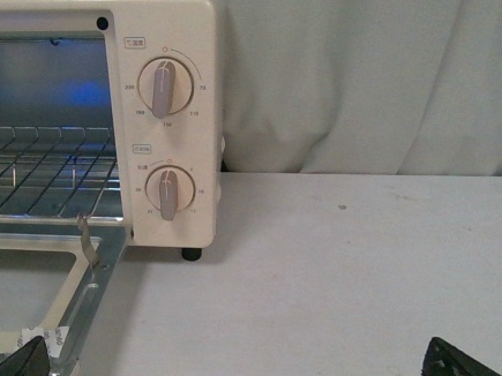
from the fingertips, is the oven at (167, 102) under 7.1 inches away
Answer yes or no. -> No.
